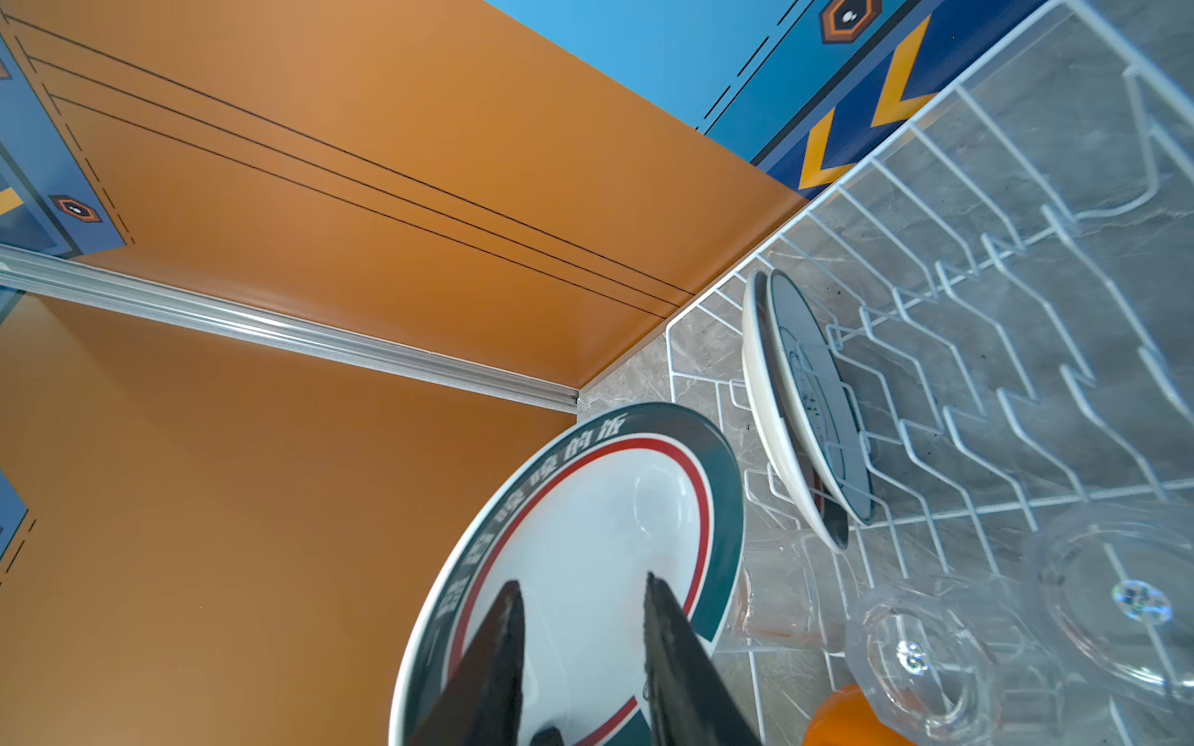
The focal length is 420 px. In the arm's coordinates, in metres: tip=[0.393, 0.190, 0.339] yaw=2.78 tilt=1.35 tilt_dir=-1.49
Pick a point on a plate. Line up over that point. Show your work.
Plate: at (823, 514)
Going straight down, the gripper lands at: (1038, 628)
Error right in the picture ≈ -0.064 m
Error up in the picture ≈ 0.058 m
Picture right, in the arm's axes = (cos(yaw), sin(yaw)) = (cos(2.78), sin(2.78)) = (-0.935, 0.354)
Picture up, in the arm's axes = (-sin(yaw), cos(yaw)) = (-0.354, -0.935)
Move = error right × picture right + error up × picture up = -0.064 × (-0.935, 0.354) + 0.058 × (-0.354, -0.935) = (0.039, -0.077) m
Target = tip + move = (0.393, 0.190) + (0.039, -0.077) = (0.432, 0.113) m
Distance to move = √(0.039² + (-0.077)²) = 0.086 m
Lined up before the move (within 0.02 m)? 0.086 ≥ 0.02, so no
